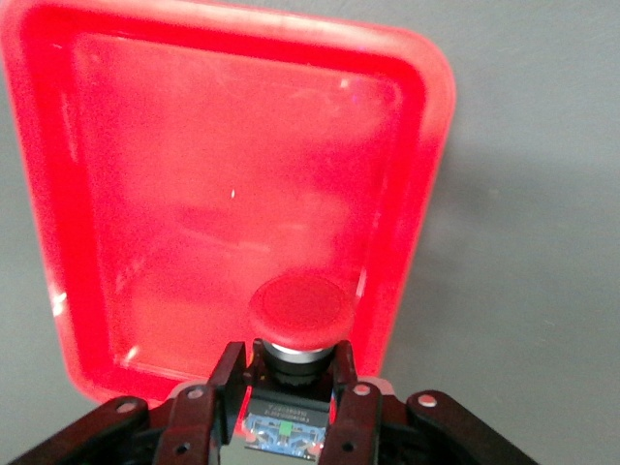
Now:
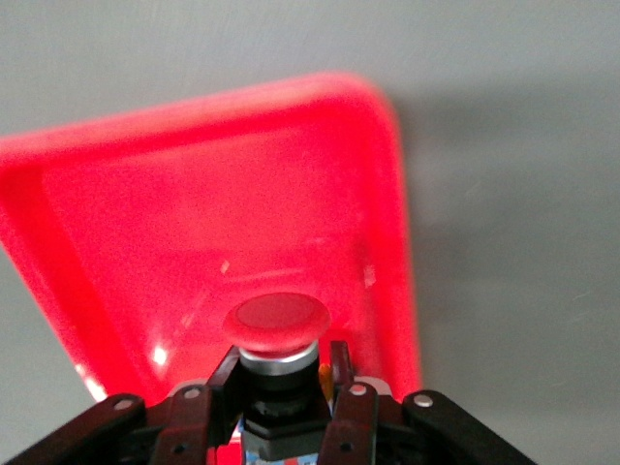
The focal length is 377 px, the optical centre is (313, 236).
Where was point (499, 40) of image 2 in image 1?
[568, 58]
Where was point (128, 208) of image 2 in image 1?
[155, 101]
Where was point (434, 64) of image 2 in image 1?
[503, 60]
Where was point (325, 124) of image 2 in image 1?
[382, 82]
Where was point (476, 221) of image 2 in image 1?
[484, 223]
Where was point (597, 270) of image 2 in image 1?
[569, 302]
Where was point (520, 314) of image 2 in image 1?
[490, 323]
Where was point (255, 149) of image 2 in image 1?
[306, 84]
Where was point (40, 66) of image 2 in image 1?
out of view
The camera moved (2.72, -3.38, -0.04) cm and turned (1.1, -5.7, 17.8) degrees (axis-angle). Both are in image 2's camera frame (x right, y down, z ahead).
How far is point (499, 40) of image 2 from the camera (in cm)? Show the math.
Match in image 1: (568, 58)
Lens distortion: small
With the camera's turn undone = (568, 58) rotated by (-1.1, 5.7, -17.8) degrees = (551, -24)
Disparity in y = -24 - 40 = -64 px
Pixels from centre = -24 - 236 = -260 px
Depth = (focal length × move down - pixels from centre × move ahead) / disparity = (377 × (-3.38) - (-260) × (-0.04)) / (-64) = (-1274.26 - 10.4) / (-64) = -1284.66 / (-64) = 20.1 cm
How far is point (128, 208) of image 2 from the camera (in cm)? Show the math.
Match in image 1: (155, 101)
Lens distortion: small
With the camera's turn undone = (155, 101) rotated by (-1.1, 5.7, -17.8) degrees = (167, 161)
Disparity in y = 161 - 208 = -47 px
Pixels from centre = 161 - 236 = -75 px
Depth = (focal length × move down - pixels from centre × move ahead) / disparity = (377 × (-3.38) - (-75) × (-0.04)) / (-47) = (-1274.26 - 3) / (-47) = -1277.26 / (-47) = 27.2 cm
